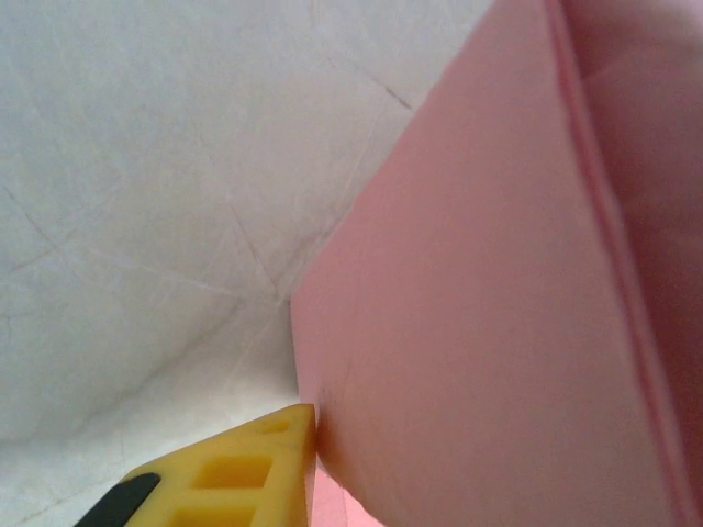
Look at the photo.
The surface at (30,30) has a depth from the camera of 0.10 m.
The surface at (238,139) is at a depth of 0.11 m.
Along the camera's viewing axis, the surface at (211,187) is 0.11 m out.
